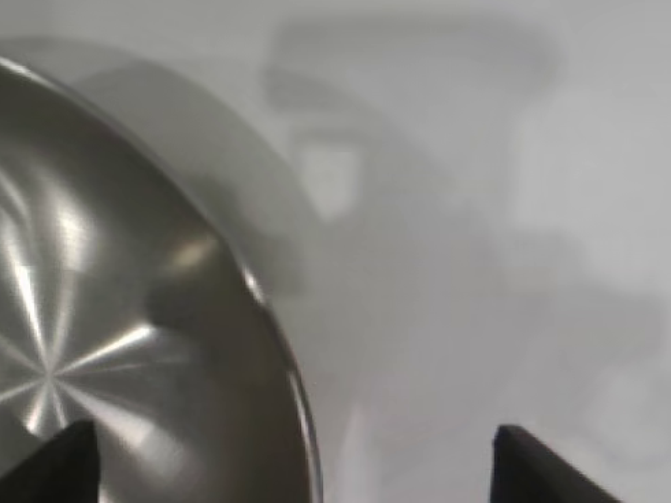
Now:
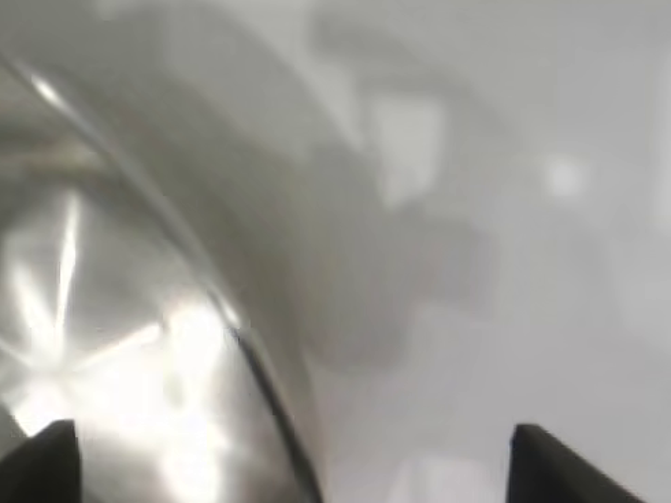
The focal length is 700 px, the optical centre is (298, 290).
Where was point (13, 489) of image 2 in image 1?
on the gripper
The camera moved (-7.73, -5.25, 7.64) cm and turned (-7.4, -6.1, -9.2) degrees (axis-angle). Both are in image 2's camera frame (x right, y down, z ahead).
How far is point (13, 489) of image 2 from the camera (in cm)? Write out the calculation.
Same point in image 1: it moves with the camera, so can't triangulate
Depth by eye ≈ 9.6 cm
